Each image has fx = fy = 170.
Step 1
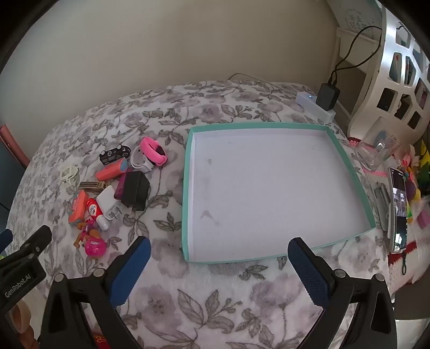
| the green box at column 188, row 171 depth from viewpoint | 24.5 centimeters |
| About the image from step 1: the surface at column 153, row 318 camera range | 15.9 centimeters |
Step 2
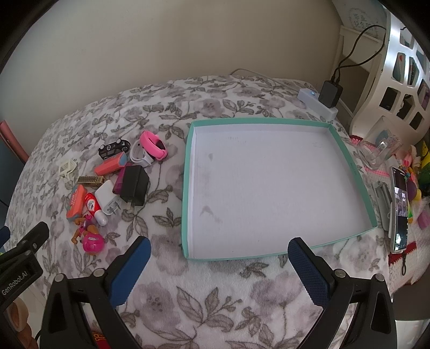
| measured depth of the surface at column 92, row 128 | 36.9 centimeters |
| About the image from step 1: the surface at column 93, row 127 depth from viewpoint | 40.7 centimeters |
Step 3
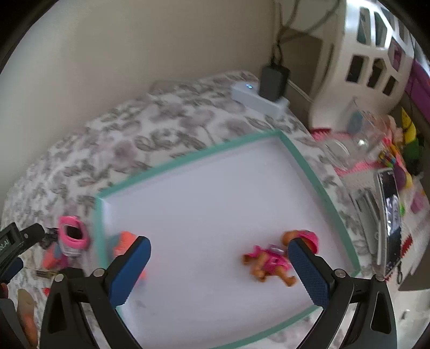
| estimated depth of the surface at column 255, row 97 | 27.5 centimeters |
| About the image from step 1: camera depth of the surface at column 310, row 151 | 28.4 centimeters |
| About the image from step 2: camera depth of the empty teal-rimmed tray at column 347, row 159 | 24.1 centimeters |
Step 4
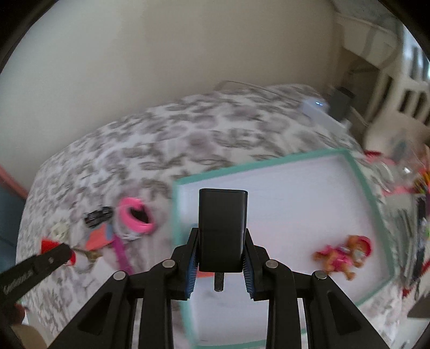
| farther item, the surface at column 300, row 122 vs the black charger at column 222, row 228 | the surface at column 300, row 122 |
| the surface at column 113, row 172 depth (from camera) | 31.1 centimeters |
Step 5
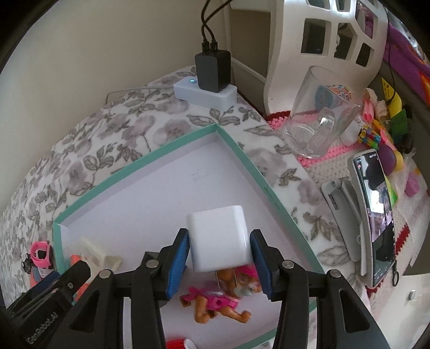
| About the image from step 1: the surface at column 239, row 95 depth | 40.2 centimeters |
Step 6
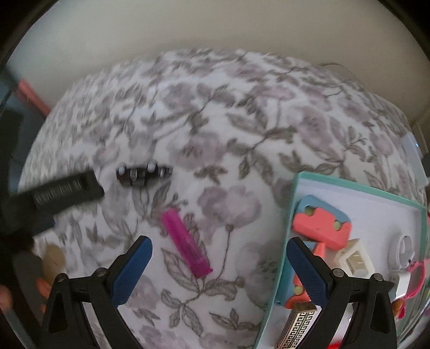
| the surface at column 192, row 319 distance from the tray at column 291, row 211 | 15.9 centimeters |
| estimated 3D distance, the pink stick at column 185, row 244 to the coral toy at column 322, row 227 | 14.0 centimeters |
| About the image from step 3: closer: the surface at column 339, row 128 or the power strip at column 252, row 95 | the surface at column 339, row 128 |
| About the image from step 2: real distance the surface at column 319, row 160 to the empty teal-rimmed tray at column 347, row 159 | 6.2 centimeters |
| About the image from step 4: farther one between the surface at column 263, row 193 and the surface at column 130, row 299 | the surface at column 263, row 193 |
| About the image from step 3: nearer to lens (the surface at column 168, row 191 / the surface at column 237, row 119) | the surface at column 168, row 191 |
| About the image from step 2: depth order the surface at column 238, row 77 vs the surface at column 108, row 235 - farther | the surface at column 238, row 77 |
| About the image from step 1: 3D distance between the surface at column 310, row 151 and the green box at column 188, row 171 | 23.6 centimeters |
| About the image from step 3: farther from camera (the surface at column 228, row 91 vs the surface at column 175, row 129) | the surface at column 228, row 91 |
